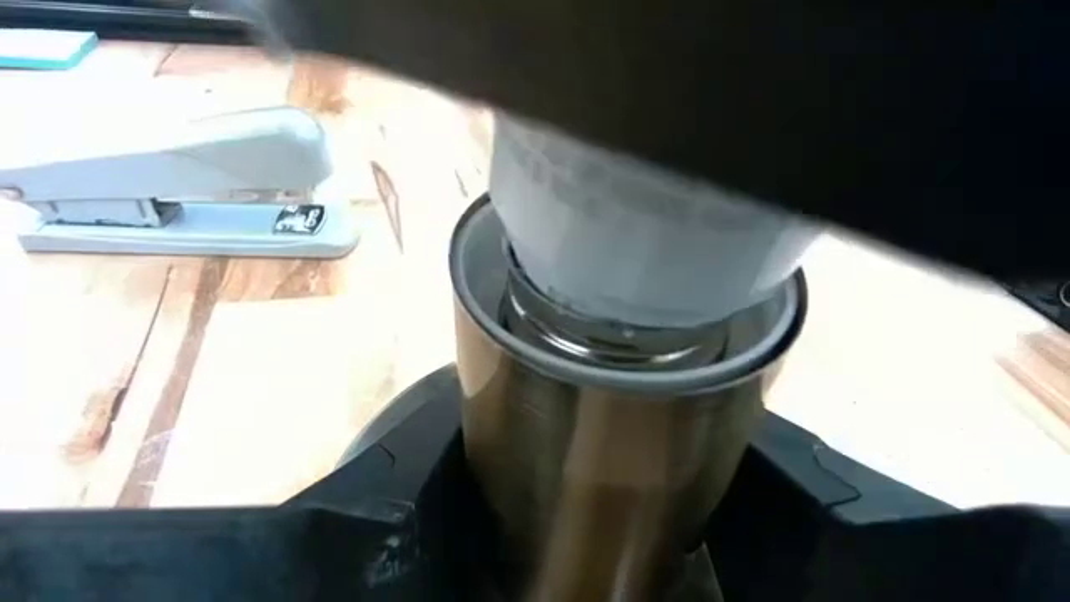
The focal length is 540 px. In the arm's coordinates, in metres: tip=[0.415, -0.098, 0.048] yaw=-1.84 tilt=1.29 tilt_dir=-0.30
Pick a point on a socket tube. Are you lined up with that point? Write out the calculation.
Socket tube: pixel (611, 452)
Where the gripper would land if it went straight down: (560, 533)
Gap right in the image ≈ -0.005 m (measured in the arm's xy plane; from this camera angle, the point appears right of the landing spot)
Gap up in the image ≈ -0.038 m (measured in the arm's xy plane; from this camera angle, the point appears above the landing spot)
Image right, in the arm's axes = (cos(yaw), sin(yaw)) = (cos(-1.84), sin(-1.84)) = (-0.266, -0.964)
Image up, in the arm's axes = (-sin(yaw), cos(yaw)) = (0.964, -0.266)
Move = gap right * image right + gap up * image up = -0.005 * (-0.266, -0.964) + (-0.038) * (0.964, -0.266) = (-0.035, 0.015) m
New position = tip + move = (0.415, -0.098) + (-0.035, 0.015) = (0.380, -0.083) m
Length of the move = sqrt((-0.035)^2 + 0.015^2) = 0.038 m
Lined up (within 0.02 m)? 0.038 >= 0.02, so no
